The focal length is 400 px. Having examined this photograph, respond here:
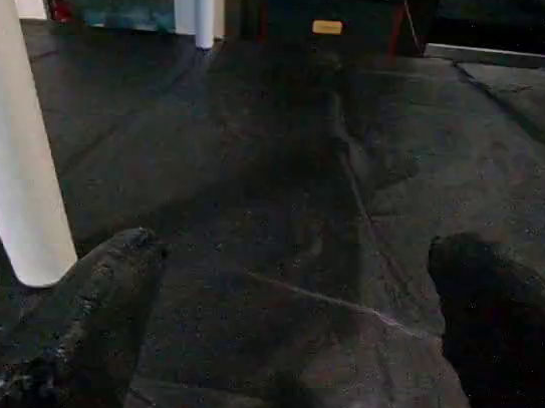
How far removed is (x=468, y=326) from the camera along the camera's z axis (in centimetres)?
7.9

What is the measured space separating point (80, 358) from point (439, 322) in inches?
6.63

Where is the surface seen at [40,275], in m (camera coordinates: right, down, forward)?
(-0.109, 0.034, 0.183)

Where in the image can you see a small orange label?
(328, 27)

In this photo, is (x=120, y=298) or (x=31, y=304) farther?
(x=31, y=304)

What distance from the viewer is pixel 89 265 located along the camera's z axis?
73 mm

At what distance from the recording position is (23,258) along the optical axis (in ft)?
0.577

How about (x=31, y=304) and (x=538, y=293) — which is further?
(x=31, y=304)

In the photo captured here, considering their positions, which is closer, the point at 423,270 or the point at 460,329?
the point at 460,329

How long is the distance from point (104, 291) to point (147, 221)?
175 millimetres

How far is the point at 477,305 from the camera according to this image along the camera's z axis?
0.077m

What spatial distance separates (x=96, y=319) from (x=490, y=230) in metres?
0.246

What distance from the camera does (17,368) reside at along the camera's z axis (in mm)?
52

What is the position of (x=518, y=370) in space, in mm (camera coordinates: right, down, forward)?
(42, 29, 67)

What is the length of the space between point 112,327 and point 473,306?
0.224ft

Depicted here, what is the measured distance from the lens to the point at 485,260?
0.257 ft

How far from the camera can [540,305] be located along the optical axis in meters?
0.066

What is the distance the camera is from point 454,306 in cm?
8.3
